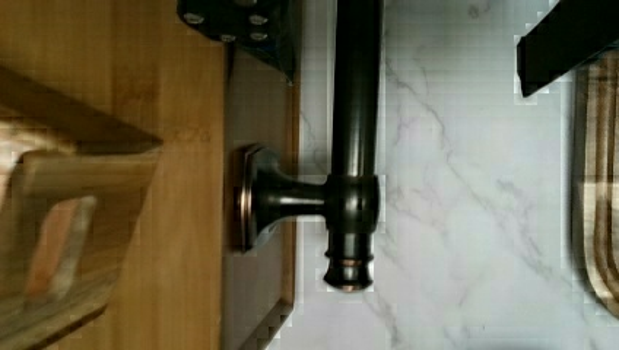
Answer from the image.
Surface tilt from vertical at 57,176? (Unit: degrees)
Roughly 4 deg

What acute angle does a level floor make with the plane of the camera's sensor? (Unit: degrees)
Roughly 14 deg

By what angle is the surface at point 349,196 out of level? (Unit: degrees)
Roughly 7 deg

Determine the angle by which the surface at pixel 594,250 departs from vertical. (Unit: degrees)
Roughly 82 deg

